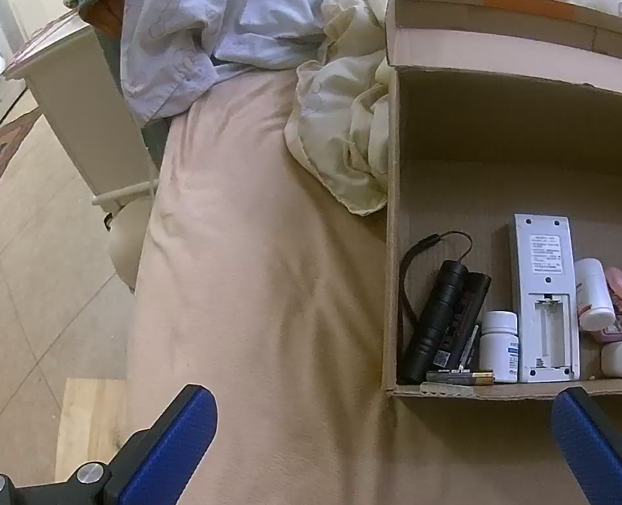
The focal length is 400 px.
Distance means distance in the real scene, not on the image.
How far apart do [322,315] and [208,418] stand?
7.28 inches

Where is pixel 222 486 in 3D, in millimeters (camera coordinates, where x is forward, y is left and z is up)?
(226, 64, -149)

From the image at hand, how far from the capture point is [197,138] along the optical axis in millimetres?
441

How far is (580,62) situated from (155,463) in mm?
356

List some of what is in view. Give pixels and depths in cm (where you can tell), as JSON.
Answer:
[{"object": "tiled floor", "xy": [38, 232]}, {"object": "black flashlight", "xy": [441, 313], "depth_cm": 24.8}, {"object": "nightstand", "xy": [88, 101], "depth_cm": 69.1}, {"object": "open cardboard box", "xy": [584, 101], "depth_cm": 20.0}, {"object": "white remote", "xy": [544, 297], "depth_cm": 23.5}]

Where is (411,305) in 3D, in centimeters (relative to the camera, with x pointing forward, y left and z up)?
(26.9, -6.9, -3.7)

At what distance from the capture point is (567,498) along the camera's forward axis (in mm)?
176

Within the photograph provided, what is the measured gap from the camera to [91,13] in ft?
1.130

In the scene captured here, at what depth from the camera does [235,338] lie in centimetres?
28.9

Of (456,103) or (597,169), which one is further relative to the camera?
(597,169)

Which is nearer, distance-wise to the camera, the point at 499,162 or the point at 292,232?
the point at 499,162

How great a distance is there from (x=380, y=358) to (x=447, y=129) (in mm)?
166

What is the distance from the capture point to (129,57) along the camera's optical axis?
1.258ft

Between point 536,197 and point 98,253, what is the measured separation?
1.107 m

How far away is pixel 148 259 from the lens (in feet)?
1.171

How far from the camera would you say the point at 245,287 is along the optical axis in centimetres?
31.3

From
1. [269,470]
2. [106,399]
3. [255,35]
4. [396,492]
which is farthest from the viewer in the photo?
[106,399]

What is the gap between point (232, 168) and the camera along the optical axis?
399 millimetres
